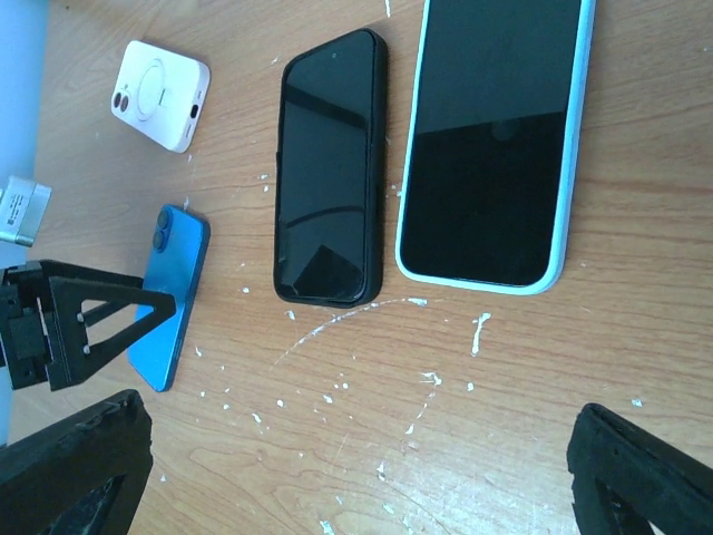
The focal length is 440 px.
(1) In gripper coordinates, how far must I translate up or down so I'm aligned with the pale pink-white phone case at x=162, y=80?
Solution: up 4.1 cm
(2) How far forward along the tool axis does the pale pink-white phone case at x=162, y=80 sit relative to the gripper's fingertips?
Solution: ~33.3 cm
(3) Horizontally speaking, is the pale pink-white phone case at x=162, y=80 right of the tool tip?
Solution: no
